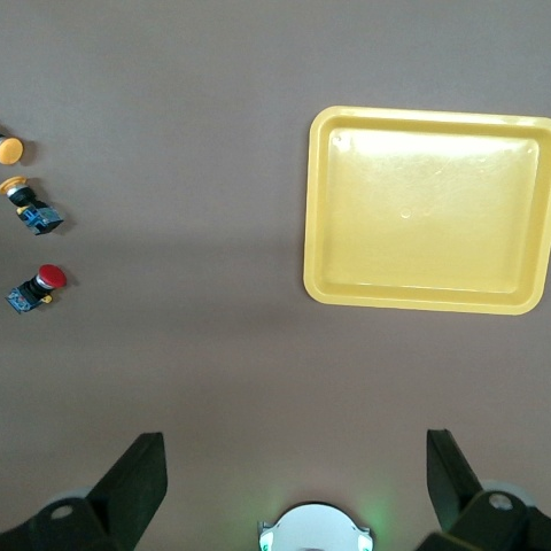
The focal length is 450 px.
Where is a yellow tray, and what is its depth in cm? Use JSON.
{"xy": [432, 206], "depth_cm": 61.2}
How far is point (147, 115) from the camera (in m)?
0.598
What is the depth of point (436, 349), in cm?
66.0
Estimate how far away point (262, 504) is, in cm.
73.3
